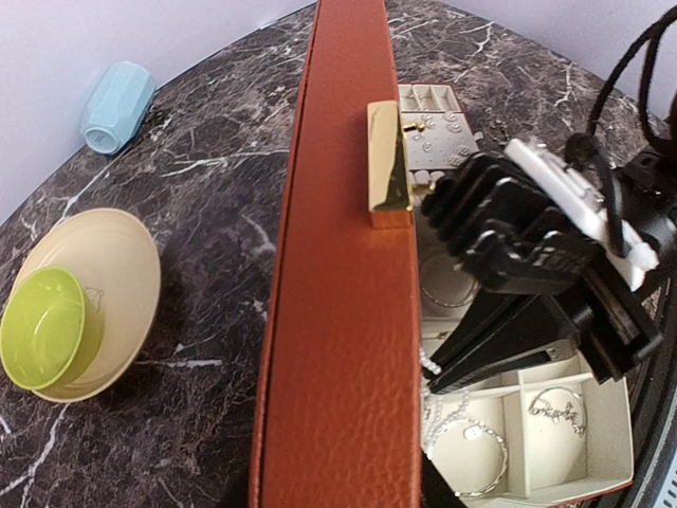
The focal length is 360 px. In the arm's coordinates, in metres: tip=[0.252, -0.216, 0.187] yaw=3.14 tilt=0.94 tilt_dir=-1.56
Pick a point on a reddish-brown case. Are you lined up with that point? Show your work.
Reddish-brown case: pixel (336, 431)
Going straight down, the gripper lands at: (338, 447)
Error right in the image ≈ 0.000 m
Error up in the image ≈ 0.003 m
Image right, in the arm's axes = (cos(yaw), sin(yaw)) = (cos(3.14), sin(3.14)) = (-1.000, 0.002)
Image up, in the arm's axes = (-sin(yaw), cos(yaw)) = (-0.002, -1.000)
Move = error right × image right + error up × image up = 0.000 × (-1.000, 0.002) + 0.003 × (-0.002, -1.000) = (0.000, -0.003) m
Target = tip + move = (0.252, -0.216) + (0.000, -0.003) = (0.252, -0.219) m
Distance to move = √(0.000² + (-0.003)²) = 0.003 m
Lined up (within 0.02 m)? 0.003 < 0.02, so yes
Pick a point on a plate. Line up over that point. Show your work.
Plate: pixel (104, 246)
Going straight down, the gripper lands at: (338, 447)
Error right in the image ≈ -0.240 m
Error up in the image ≈ 0.173 m
Image right, in the arm's axes = (cos(yaw), sin(yaw)) = (cos(3.14), sin(3.14)) = (-1.000, 0.002)
Image up, in the arm's axes = (-sin(yaw), cos(yaw)) = (-0.002, -1.000)
Move = error right × image right + error up × image up = -0.240 × (-1.000, 0.002) + 0.173 × (-0.002, -1.000) = (0.240, -0.173) m
Target = tip + move = (0.252, -0.216) + (0.240, -0.173) = (0.492, -0.389) m
Distance to move = √(0.240² + (-0.173)²) = 0.296 m
Lined up before the move (within 0.02 m)? 0.296 ≥ 0.02, so no
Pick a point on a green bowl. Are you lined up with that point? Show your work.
Green bowl: pixel (53, 325)
Going straight down, the gripper lands at: (338, 447)
Error right in the image ≈ -0.275 m
Error up in the image ≈ 0.082 m
Image right, in the arm's axes = (cos(yaw), sin(yaw)) = (cos(3.14), sin(3.14)) = (-1.000, 0.002)
Image up, in the arm's axes = (-sin(yaw), cos(yaw)) = (-0.002, -1.000)
Move = error right × image right + error up × image up = -0.275 × (-1.000, 0.002) + 0.082 × (-0.002, -1.000) = (0.275, -0.083) m
Target = tip + move = (0.252, -0.216) + (0.275, -0.083) = (0.527, -0.299) m
Distance to move = √(0.275² + (-0.083)²) = 0.287 m
Lined up (within 0.02 m)? 0.287 ≥ 0.02, so no
